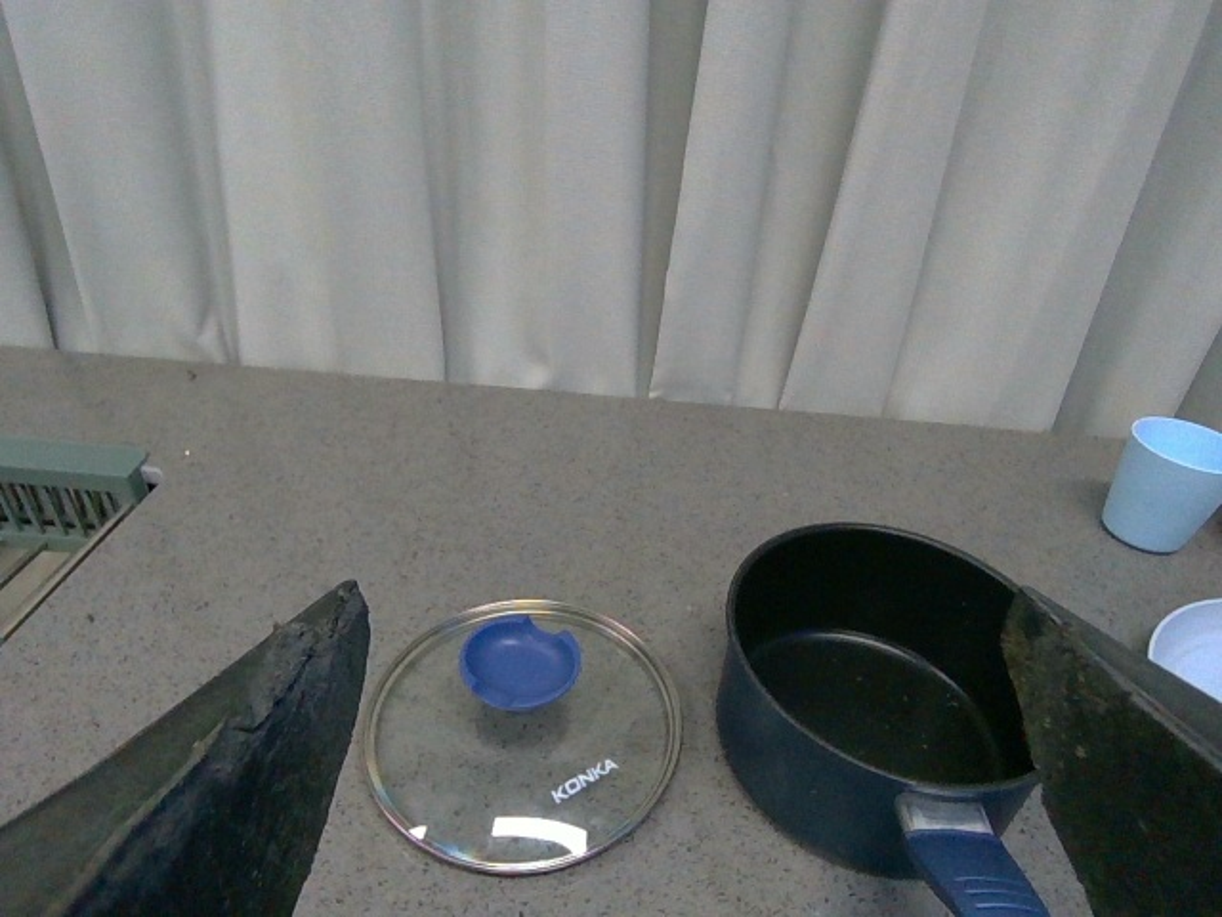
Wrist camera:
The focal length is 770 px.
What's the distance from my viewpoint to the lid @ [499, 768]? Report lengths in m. The distance between the lens and the lid @ [499, 768] is 0.39 meters.
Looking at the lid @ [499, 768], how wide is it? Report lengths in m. Measured across, the lid @ [499, 768] comes to 0.16 meters.
